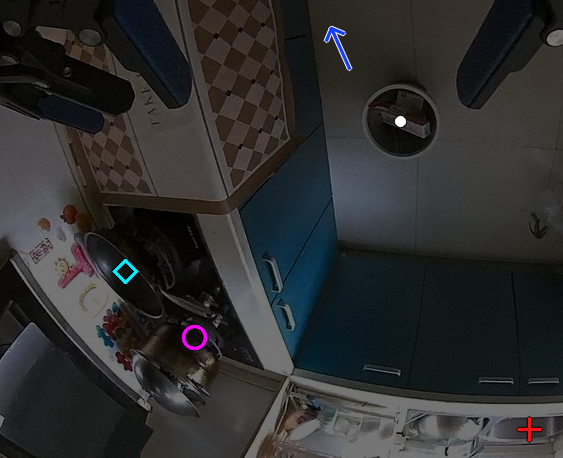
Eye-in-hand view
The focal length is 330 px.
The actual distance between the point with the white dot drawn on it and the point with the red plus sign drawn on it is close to 1436 mm.
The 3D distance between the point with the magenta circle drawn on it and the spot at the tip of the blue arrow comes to 1213 mm.
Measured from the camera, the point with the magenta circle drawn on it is 1007 mm away.
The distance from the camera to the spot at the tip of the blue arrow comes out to 1021 mm.
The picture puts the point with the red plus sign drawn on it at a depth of 868 mm.
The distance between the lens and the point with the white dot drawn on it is 951 mm.
